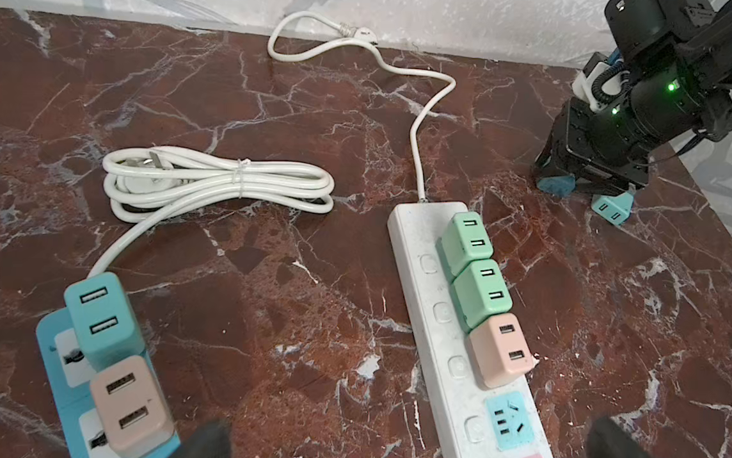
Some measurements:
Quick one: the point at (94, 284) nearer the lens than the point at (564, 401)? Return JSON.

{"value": true}

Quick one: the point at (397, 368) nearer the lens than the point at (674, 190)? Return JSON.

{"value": true}

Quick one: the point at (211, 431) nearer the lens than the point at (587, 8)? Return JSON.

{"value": true}

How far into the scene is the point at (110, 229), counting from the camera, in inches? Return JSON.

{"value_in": 14.2}

